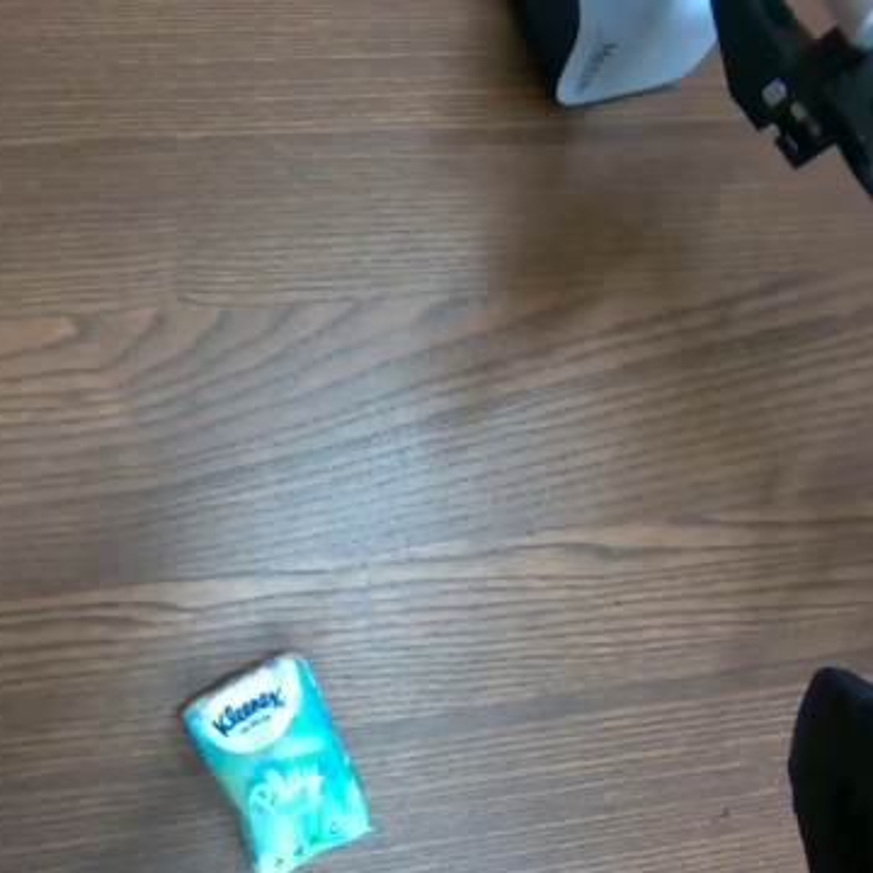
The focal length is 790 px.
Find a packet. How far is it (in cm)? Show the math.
Location: (260, 723)
Endpoints: (226, 790), (338, 738)
Apparent size = √((338 − 226)² + (790 − 738)²) = 123 px
Physical size ≈ 4.6 cm
Distance from the camera = focal length × physical size / apparent size = 790 × 4.6 / 123 = 29.5 cm
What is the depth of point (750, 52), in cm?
26.1
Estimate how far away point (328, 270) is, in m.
0.379
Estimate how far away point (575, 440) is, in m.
0.380
